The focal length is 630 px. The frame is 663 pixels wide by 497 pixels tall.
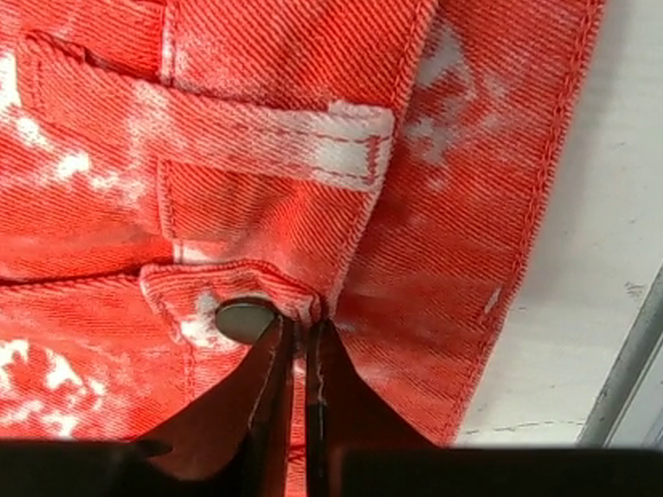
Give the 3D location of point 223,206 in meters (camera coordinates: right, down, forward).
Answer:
(-0.020, -0.008, 0.120)

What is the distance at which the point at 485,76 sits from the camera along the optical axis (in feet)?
0.346

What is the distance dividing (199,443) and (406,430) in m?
0.027

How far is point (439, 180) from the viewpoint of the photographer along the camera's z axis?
0.385 feet

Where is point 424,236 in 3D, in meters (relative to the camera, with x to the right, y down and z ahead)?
(0.018, -0.002, 0.123)

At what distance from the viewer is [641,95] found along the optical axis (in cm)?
11.3

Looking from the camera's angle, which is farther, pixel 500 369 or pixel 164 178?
pixel 500 369

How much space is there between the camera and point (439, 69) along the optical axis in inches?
4.15

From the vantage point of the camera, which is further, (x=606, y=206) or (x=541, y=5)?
(x=606, y=206)

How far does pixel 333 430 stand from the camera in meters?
0.083

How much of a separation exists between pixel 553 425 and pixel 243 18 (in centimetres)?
13.6

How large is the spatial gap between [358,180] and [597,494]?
8.3 centimetres

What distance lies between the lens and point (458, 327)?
0.137 m

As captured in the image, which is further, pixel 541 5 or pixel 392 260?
pixel 392 260

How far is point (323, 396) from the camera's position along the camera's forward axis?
9.7cm

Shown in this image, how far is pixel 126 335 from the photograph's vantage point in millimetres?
147

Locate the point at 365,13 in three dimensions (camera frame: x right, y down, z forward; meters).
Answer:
(0.005, -0.035, 0.094)

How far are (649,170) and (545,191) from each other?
23 millimetres

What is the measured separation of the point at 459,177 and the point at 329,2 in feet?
0.133

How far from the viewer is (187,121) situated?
0.351 feet
